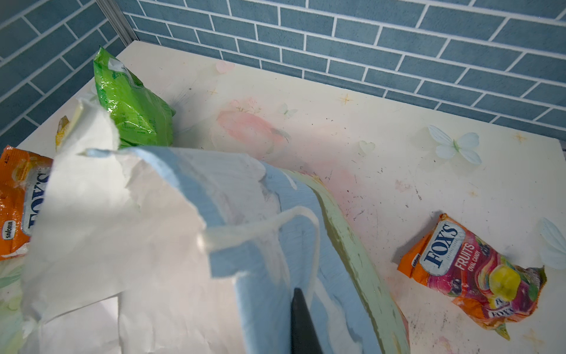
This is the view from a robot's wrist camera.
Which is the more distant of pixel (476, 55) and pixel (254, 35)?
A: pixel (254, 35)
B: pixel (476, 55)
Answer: A
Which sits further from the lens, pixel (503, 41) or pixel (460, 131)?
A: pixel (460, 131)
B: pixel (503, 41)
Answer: A
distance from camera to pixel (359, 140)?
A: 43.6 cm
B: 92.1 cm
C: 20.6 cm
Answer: A
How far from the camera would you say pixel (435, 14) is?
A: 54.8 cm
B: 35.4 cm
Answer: B
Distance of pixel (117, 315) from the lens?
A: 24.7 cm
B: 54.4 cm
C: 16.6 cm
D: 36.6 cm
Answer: C
